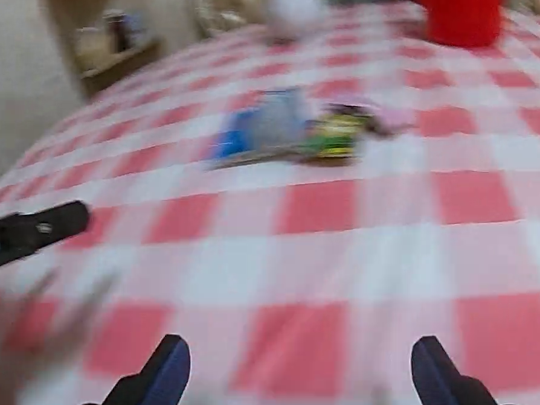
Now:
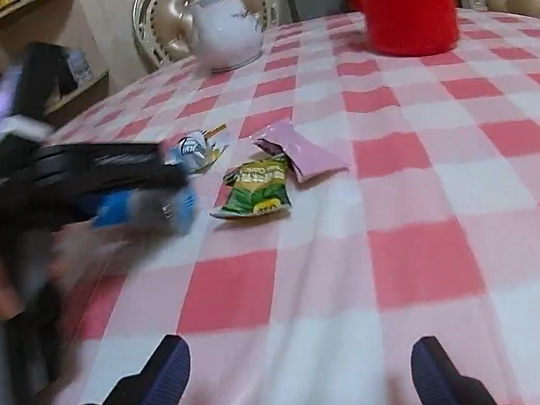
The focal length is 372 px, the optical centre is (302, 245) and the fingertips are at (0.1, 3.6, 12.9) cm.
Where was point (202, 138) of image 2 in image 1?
[275, 95]
